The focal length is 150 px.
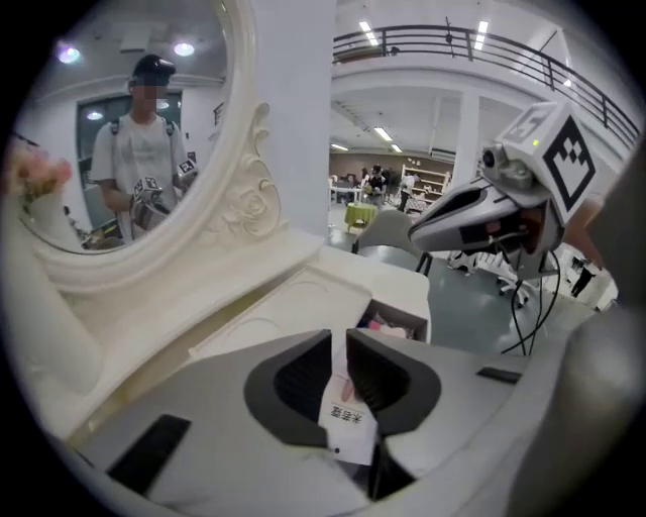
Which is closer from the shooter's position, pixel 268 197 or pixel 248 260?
pixel 248 260

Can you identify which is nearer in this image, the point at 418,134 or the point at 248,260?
the point at 248,260

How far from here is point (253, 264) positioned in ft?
0.94

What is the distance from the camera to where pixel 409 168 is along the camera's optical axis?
3.86m

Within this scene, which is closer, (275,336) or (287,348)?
(287,348)

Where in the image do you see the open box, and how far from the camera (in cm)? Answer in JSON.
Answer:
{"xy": [394, 320], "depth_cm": 22.2}

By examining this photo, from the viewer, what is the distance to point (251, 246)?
33.5cm

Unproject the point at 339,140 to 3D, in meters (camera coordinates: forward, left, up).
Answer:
(3.891, -0.249, 3.364)

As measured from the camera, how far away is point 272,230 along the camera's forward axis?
376 millimetres

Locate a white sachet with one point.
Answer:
(348, 419)

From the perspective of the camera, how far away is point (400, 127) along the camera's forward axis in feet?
9.99

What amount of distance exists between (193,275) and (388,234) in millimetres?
1055

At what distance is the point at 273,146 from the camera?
305 mm

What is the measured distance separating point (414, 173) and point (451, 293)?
3.88 metres

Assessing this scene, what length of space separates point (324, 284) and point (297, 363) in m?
0.20

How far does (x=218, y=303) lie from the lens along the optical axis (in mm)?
192

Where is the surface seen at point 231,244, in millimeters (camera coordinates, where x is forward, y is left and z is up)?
(294, 215, 21)

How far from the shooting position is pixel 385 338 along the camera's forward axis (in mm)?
87

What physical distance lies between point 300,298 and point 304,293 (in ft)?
0.04
